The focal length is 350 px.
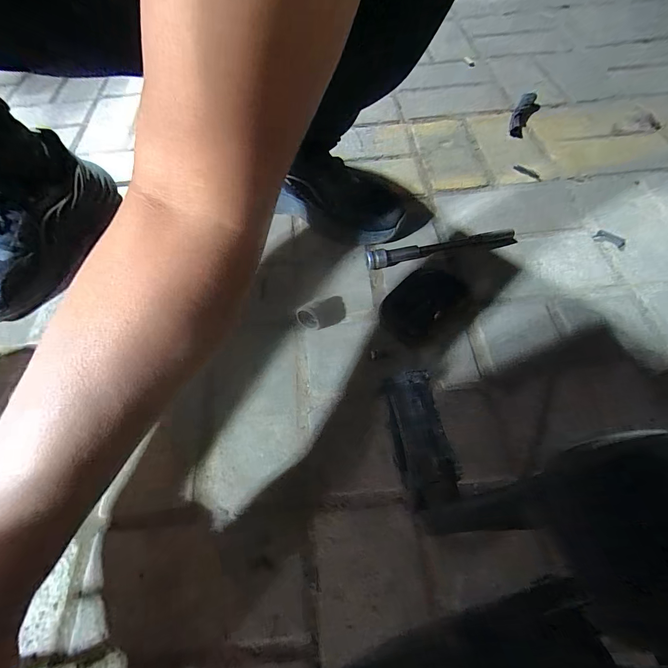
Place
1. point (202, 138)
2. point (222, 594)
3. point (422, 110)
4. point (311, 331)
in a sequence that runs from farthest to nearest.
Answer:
point (422, 110), point (311, 331), point (222, 594), point (202, 138)

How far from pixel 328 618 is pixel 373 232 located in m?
0.407

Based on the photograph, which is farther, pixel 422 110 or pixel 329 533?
pixel 422 110

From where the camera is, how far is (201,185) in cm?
17.4

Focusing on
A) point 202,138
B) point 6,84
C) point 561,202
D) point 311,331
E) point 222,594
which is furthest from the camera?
point 6,84

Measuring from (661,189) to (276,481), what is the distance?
25.86 inches

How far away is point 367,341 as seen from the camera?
1.328 ft

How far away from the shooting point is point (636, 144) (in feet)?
1.832

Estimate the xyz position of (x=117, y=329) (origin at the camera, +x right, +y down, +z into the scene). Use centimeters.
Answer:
(-10.9, -0.2, 17.6)

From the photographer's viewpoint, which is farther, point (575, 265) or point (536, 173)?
point (536, 173)

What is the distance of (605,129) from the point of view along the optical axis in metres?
0.602

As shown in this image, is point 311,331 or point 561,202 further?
point 561,202

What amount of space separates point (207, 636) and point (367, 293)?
0.362 metres

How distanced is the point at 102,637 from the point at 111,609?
0.059 feet

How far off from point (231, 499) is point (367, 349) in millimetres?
203

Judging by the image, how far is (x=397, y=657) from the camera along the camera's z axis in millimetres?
268

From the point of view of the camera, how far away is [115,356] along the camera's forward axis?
17.5 centimetres

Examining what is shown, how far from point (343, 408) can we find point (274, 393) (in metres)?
0.078

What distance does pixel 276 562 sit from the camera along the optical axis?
0.302m

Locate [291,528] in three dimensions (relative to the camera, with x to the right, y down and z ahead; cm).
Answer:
(-3.8, 17.4, 31.5)

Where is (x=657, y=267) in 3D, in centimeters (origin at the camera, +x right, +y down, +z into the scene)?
(41.0, -8.4, 44.4)

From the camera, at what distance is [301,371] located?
1.294 feet

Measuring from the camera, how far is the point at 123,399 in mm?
179
